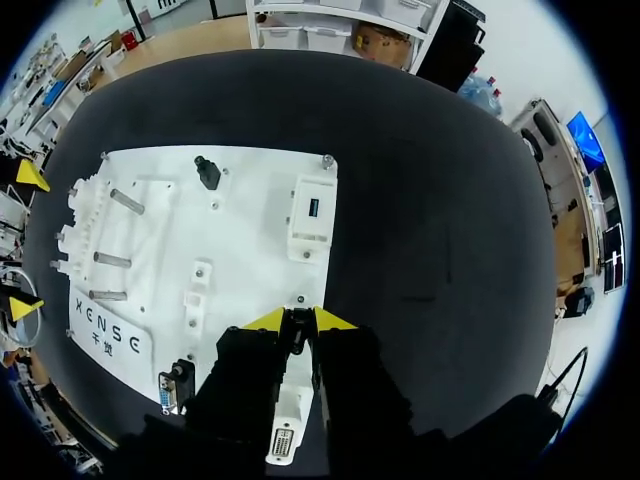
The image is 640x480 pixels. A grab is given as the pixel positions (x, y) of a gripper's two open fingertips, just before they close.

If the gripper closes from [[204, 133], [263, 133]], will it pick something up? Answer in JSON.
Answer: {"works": false, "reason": "misses"}

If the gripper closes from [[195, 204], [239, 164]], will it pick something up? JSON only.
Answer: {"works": true}

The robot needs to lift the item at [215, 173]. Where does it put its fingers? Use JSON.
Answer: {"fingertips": [[197, 178], [231, 184]]}

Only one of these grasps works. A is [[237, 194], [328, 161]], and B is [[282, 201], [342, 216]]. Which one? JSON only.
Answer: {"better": "B", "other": "slips"}

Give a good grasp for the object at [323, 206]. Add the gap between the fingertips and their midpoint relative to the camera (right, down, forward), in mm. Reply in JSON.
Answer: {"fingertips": [[276, 215], [345, 225]], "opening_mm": 51, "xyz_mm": [2, -11, 154]}

